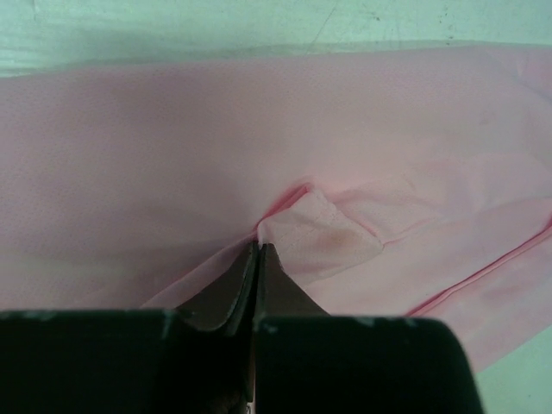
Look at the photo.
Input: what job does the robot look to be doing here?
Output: Handling a piece of fabric
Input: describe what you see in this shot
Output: A dark two-fingered gripper is at a raised fold of pale pink cloth lying on a light greenish surface.
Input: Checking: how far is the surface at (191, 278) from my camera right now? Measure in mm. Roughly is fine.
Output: approximately 144 mm
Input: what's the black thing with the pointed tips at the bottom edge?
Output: It's the gripper, with its two fingers close together.
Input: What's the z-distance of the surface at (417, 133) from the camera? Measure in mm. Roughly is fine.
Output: approximately 169 mm
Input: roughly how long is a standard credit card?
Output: A standard credit card is about 8.6 cm long.
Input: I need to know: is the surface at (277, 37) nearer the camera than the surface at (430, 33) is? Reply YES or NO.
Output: YES
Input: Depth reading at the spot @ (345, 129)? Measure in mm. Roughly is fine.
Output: approximately 153 mm
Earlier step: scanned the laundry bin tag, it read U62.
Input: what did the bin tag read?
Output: U62
